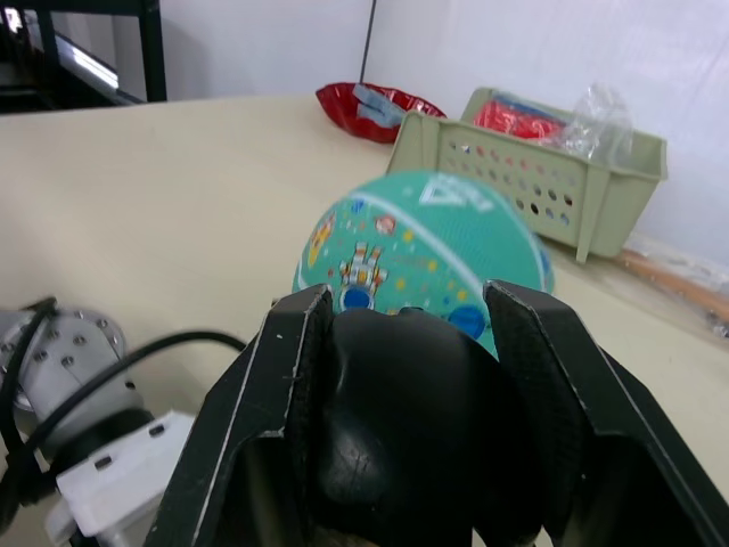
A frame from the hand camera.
depth reading for the surface at (601, 179)	18.0 inches
the ball at (415, 250) z-depth	9.1 inches
dist the rounded black handle at (399, 422) to the ball at (415, 250)	6.6 inches
the rounded black handle at (399, 422) distance from viewpoint	2.6 inches
the surface at (333, 452) ↔ the surface at (87, 438) distance	7.6 inches
the surface at (333, 452) depth (from camera)	2.5 inches
nearer of the surface at (540, 62) and the surface at (87, 438)	the surface at (87, 438)
